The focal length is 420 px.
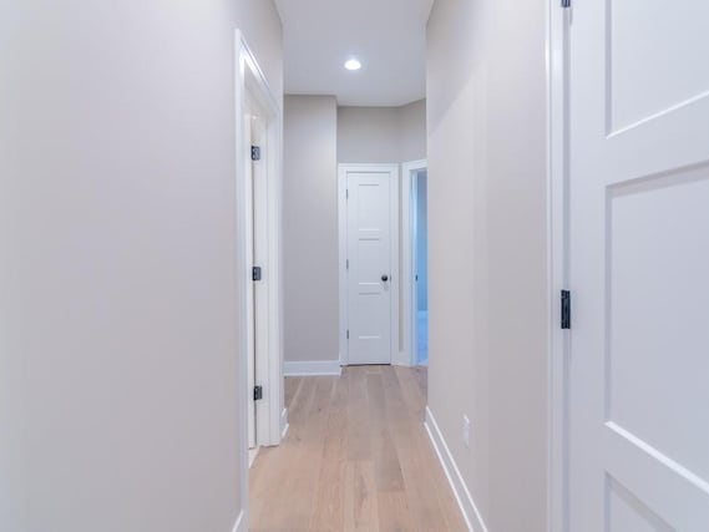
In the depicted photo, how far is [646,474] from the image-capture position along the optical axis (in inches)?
29.6

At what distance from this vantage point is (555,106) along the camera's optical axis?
1.05 metres

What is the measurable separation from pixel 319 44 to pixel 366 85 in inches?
35.2

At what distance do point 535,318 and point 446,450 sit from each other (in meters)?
1.42

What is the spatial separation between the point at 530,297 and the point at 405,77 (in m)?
3.25

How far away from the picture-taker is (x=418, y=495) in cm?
210

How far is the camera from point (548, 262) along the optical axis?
1085 mm

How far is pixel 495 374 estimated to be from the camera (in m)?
1.52

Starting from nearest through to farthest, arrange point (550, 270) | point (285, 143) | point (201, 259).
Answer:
point (550, 270)
point (201, 259)
point (285, 143)

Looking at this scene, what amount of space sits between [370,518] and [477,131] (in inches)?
70.4

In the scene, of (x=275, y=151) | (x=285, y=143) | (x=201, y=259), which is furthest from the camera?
(x=285, y=143)

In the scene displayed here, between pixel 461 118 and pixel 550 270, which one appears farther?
pixel 461 118

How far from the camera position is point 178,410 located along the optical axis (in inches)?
47.8

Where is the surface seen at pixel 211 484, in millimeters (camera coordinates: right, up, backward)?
(-492, -750, -1459)

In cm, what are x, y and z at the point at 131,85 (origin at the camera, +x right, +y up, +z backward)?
(-49, 40, -94)

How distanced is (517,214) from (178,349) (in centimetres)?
110

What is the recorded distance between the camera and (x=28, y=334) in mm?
661

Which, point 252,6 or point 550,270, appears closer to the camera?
point 550,270

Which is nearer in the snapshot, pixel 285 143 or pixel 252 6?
pixel 252 6

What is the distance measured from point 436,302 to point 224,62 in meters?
1.73

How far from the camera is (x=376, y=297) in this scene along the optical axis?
15.4 ft

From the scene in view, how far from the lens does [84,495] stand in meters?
0.78

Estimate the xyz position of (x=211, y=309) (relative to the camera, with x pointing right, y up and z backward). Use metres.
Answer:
(-0.50, -0.15, -1.49)
